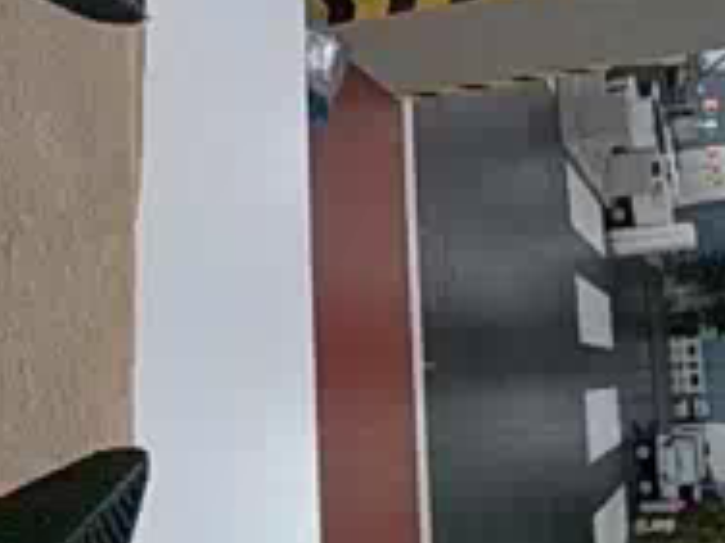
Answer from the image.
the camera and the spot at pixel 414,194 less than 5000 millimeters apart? Yes
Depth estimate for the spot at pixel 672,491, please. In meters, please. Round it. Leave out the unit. 8.71
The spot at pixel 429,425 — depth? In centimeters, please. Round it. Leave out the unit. 321
